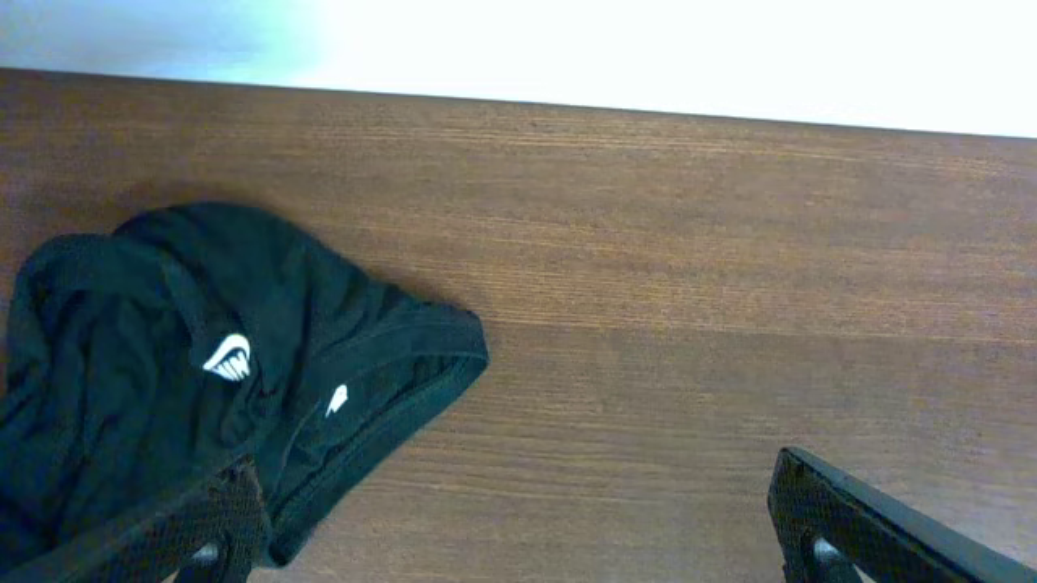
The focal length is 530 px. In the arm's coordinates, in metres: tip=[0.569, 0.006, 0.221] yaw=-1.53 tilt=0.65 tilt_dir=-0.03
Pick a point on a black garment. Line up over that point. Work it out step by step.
Black garment: at (211, 345)
Where the gripper would land: (496, 421)
Offset right in the image ≈ -0.156 m
Offset up in the image ≈ 0.040 m
Image right, in the arm's axes = (cos(yaw), sin(yaw)) = (cos(-1.53), sin(-1.53)) = (0.041, -0.999)
Image up, in the arm's axes = (-sin(yaw), cos(yaw)) = (0.999, 0.041)
Move = offset right * image right + offset up * image up = -0.156 * (0.041, -0.999) + 0.040 * (0.999, 0.041) = (0.034, 0.157) m
Target = tip + move = (0.569, 0.006) + (0.034, 0.157) = (0.603, 0.163) m
Length of the move = sqrt(0.034^2 + 0.157^2) = 0.161 m
Lined up to begin with (within 0.02 m)? 0.161 >= 0.02, so no
